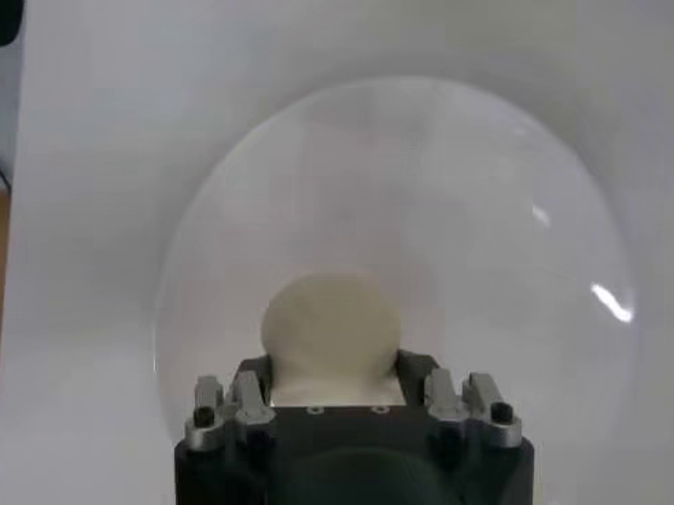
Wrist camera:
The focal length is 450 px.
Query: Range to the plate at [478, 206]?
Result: 305 millimetres.
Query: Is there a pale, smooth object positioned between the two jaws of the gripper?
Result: Yes, a pale, smooth object is positioned between the jaws.
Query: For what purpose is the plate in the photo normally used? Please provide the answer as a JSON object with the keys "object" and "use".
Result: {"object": "plate", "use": "holding and serving food"}
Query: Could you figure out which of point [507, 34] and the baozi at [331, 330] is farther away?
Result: Point [507, 34].
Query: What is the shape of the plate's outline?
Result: Round, approximately circular
